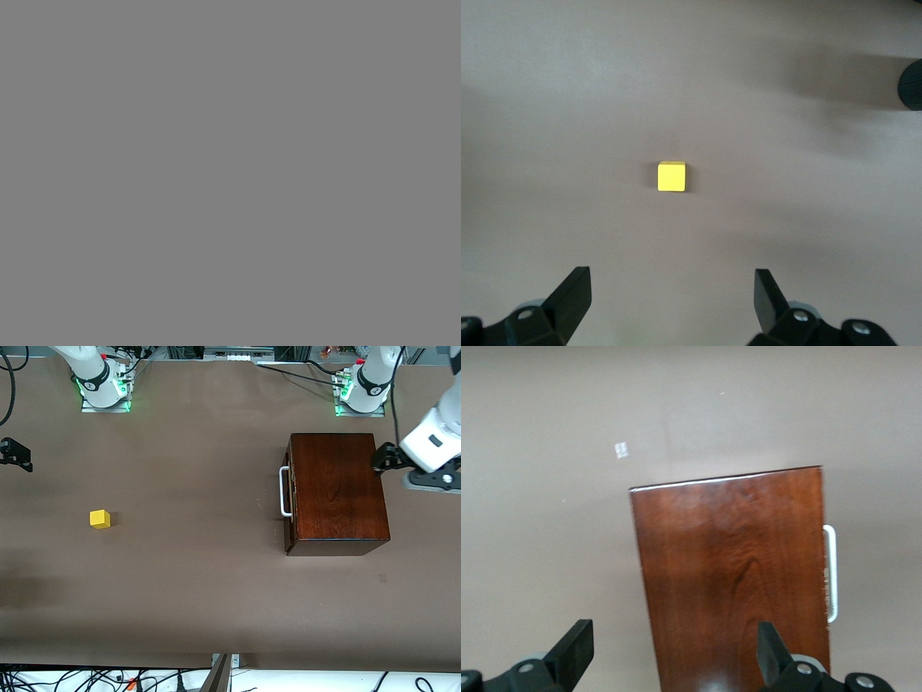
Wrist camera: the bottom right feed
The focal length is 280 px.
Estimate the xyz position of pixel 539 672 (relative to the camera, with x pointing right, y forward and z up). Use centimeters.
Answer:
(-5.9, 10.6, -5.8)

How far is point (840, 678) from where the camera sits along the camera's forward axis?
2.091 ft

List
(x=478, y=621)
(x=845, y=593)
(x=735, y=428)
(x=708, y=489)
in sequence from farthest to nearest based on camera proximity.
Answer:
(x=478, y=621) > (x=845, y=593) > (x=735, y=428) > (x=708, y=489)

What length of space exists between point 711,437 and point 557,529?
383 millimetres

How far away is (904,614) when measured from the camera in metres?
0.608

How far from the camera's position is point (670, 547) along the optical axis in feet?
1.259

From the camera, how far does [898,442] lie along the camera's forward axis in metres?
0.549

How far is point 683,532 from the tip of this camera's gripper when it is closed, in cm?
22.1

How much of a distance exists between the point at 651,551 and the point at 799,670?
300 mm

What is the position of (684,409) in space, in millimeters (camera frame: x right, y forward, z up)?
(-18, 553, 224)

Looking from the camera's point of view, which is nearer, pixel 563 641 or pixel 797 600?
pixel 563 641

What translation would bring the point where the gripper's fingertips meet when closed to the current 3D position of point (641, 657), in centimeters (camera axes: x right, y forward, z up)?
(-11.2, 48.4, -25.4)

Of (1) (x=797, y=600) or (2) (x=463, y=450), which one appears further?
(2) (x=463, y=450)

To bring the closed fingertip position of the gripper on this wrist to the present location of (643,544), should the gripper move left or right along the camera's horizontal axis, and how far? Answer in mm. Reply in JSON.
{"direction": "left", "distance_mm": 58}

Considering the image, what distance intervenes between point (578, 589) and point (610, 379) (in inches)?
17.68

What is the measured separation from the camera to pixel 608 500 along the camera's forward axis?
0.589m

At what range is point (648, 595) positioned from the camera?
39.7 cm

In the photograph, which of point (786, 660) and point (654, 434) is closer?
point (786, 660)

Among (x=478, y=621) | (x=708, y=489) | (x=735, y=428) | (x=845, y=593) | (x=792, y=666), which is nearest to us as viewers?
(x=792, y=666)

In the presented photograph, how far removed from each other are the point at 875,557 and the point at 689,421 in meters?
0.483

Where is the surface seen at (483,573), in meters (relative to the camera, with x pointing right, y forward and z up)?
(-0.477, 0.626, -0.118)

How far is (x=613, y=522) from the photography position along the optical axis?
1.957ft

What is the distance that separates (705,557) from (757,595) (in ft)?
0.302

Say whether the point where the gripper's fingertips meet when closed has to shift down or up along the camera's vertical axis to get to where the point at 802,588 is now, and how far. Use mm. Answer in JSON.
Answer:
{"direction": "down", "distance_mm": 30}

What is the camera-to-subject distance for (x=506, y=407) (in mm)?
564

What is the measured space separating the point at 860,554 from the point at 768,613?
322 millimetres

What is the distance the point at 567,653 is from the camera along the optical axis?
12.1 centimetres
